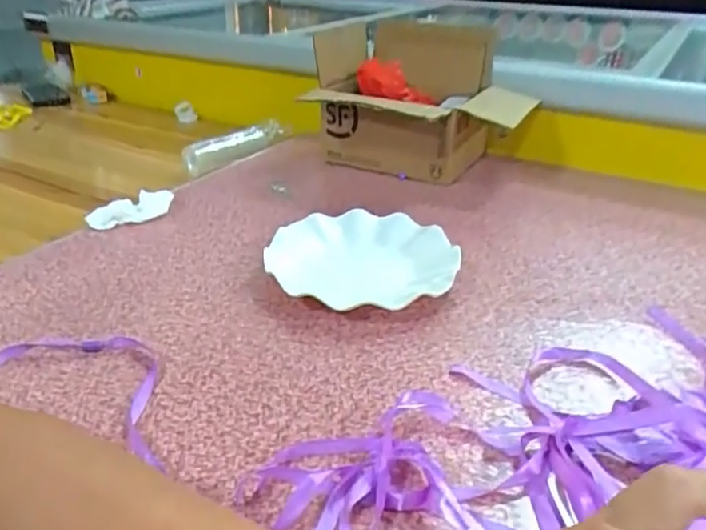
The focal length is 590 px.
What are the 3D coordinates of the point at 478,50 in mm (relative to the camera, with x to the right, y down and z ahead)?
(171, -293, 812)

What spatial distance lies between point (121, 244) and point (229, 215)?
131mm

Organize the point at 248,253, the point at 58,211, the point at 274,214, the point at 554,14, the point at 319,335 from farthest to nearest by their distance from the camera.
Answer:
1. the point at 554,14
2. the point at 58,211
3. the point at 274,214
4. the point at 248,253
5. the point at 319,335

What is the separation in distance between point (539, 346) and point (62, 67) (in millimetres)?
1299

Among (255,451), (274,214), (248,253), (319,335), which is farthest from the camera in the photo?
(274,214)

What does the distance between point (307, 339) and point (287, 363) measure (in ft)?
0.113

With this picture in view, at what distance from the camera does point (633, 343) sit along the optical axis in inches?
19.47

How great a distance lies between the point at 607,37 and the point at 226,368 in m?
1.562

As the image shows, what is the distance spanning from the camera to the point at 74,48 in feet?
4.348

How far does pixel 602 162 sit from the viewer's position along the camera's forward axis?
803mm

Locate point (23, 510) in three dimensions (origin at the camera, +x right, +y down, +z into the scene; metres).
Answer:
(-0.132, 0.098, 0.235)

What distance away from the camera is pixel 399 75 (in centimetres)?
77.6

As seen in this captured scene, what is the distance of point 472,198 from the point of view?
74.2cm

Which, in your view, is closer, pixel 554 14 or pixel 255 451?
pixel 255 451

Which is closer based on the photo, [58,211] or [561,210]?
[561,210]

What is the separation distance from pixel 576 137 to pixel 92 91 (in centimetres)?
101.2

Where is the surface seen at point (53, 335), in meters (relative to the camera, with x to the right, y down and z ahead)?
(-0.248, 0.059, 0.487)

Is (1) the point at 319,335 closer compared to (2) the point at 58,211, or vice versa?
(1) the point at 319,335

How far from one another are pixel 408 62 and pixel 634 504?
0.798 m

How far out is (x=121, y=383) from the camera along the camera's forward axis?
442 mm

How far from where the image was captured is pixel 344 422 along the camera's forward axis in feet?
1.349

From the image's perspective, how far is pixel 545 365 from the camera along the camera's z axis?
46.3 cm

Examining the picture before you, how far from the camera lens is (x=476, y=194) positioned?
75.2cm
